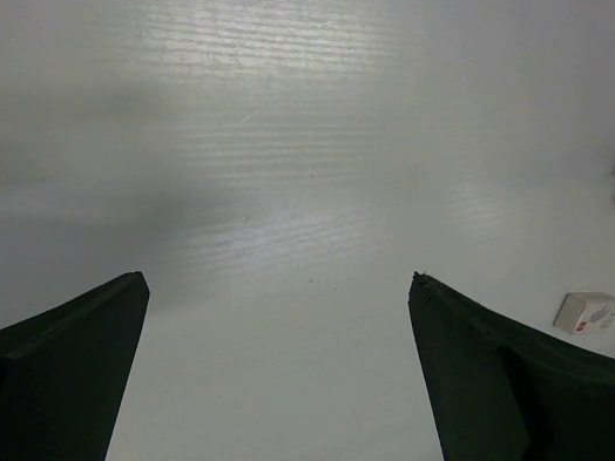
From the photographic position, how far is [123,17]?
16.7 centimetres

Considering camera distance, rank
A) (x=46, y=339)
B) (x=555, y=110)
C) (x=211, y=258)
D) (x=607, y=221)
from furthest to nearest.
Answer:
1. (x=607, y=221)
2. (x=555, y=110)
3. (x=211, y=258)
4. (x=46, y=339)

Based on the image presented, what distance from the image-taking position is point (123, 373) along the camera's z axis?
0.131 meters

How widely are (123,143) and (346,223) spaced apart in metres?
0.120

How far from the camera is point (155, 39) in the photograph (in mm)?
175

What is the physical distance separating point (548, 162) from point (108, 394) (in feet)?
0.961

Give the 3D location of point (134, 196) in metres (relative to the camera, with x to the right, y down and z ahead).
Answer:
(-0.074, -0.014, 0.193)

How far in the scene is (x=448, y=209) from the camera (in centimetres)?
27.9

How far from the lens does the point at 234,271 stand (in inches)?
9.01

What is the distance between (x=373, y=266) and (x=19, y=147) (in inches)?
7.30

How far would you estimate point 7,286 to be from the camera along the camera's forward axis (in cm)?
18.4

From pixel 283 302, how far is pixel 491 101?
163mm

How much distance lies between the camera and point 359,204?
0.248m

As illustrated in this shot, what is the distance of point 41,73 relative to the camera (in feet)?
0.533

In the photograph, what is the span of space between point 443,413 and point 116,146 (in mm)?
152

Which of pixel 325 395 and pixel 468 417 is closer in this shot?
pixel 468 417

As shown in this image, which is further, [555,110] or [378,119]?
[555,110]

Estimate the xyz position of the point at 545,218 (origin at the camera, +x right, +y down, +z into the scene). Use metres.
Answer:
(0.166, -0.008, 0.323)

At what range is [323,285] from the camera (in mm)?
257

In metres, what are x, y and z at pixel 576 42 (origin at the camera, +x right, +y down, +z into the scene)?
(0.160, -0.112, 0.275)

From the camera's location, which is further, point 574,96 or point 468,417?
point 574,96

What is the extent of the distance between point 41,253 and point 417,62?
19.5 centimetres

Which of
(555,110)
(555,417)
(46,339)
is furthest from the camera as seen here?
(555,110)
